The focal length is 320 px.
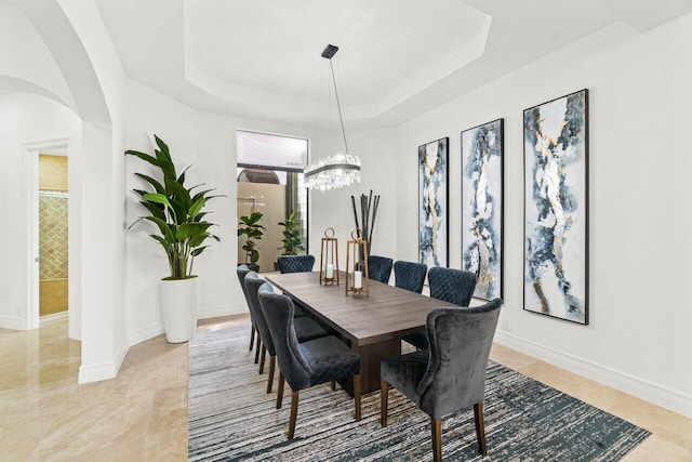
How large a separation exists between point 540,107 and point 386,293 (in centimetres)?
235

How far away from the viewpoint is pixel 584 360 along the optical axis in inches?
110

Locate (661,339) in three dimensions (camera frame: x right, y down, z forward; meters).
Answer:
(2.35, 0.81, 2.37)

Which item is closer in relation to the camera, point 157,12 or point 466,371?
point 466,371

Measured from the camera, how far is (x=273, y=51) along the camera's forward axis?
135 inches

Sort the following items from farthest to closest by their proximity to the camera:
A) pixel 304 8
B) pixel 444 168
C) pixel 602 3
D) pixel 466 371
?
1. pixel 444 168
2. pixel 304 8
3. pixel 602 3
4. pixel 466 371

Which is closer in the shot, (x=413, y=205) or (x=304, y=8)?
(x=304, y=8)

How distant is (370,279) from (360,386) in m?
1.55

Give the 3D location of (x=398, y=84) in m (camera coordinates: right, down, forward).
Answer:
(0.70, -1.95, 4.25)

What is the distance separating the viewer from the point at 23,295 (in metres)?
4.00

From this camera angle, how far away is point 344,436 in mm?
1980

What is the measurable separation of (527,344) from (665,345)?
1.09m

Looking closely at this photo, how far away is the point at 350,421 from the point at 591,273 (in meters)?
2.37

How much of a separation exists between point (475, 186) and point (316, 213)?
263 centimetres

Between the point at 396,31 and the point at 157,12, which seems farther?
the point at 396,31

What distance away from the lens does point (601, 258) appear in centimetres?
269

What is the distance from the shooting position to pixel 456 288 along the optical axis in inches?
109

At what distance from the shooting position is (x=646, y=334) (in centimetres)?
244

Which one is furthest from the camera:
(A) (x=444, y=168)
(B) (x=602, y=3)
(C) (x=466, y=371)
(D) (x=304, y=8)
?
(A) (x=444, y=168)

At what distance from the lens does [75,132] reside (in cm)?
378

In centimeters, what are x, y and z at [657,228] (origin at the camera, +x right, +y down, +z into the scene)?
(234, -2, 238)

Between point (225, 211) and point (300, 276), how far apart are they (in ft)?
5.94

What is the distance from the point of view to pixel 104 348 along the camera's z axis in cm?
279
